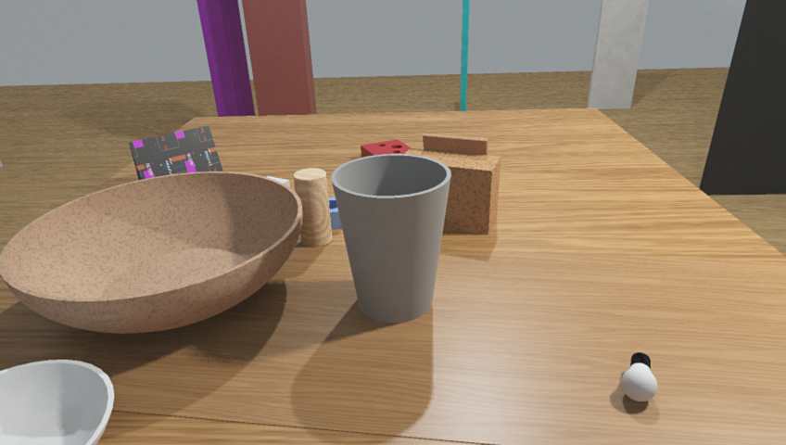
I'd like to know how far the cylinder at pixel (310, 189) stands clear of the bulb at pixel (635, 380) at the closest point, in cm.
29.1 cm.

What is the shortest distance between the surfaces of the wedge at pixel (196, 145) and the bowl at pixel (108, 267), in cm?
12.5 cm.

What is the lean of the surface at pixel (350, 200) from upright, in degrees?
7 degrees.

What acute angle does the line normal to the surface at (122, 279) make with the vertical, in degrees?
1 degree.

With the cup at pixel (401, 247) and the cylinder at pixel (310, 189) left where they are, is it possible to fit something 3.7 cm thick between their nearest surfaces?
Yes.

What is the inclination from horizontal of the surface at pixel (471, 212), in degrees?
90 degrees.

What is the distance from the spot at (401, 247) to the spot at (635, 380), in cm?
16.8 cm.

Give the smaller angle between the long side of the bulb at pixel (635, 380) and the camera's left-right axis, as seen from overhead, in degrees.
65 degrees.

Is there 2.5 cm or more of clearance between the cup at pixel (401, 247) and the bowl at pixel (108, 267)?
Yes.

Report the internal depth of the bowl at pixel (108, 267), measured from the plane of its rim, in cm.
6.1 cm.

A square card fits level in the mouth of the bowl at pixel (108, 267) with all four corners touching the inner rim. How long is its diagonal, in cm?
22.1 cm.

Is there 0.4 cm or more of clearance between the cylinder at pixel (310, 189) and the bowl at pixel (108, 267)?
Yes.

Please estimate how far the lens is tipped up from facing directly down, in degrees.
63 degrees.

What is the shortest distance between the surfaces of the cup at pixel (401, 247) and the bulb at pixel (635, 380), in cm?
14.5 cm.

